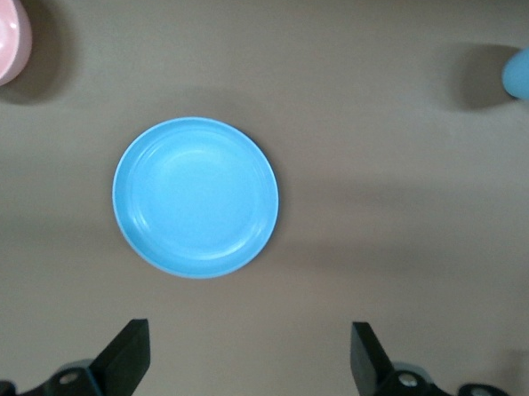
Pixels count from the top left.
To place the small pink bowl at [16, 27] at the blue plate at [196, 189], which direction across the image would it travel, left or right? right
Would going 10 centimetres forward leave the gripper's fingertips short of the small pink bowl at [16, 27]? Yes.
